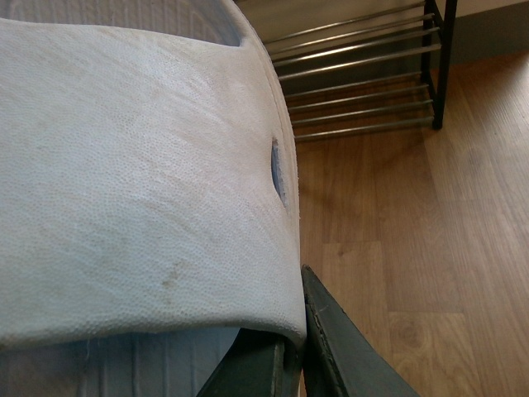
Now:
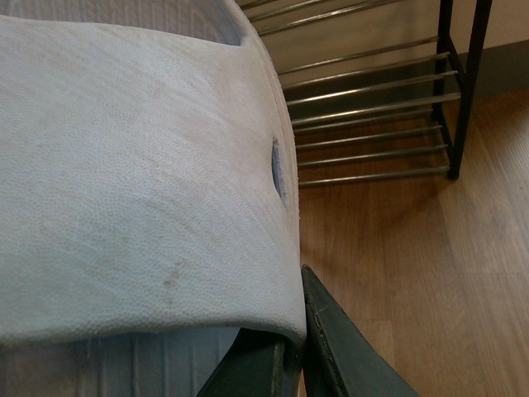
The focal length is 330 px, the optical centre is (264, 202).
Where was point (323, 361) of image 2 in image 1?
on the gripper
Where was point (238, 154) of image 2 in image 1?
[234, 151]
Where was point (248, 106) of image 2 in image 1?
[245, 103]
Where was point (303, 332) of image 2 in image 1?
on the gripper
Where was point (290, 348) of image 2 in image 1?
on the gripper
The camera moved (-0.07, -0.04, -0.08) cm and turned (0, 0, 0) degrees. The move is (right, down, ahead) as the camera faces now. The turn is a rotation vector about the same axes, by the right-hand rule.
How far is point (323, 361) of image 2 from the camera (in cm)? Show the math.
Same point in image 1: it moves with the camera, so can't triangulate
Estimated depth ~ 6.6 cm
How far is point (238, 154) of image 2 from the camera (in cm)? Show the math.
Same point in image 1: (234, 151)
Lens distortion: small
Corrected for the turn = (234, 151) rotated by (0, 0, 0) degrees = (234, 151)
Shift in x = 234 - 238 = -4 px, too small to triangulate
Estimated depth ~ 7.3 cm
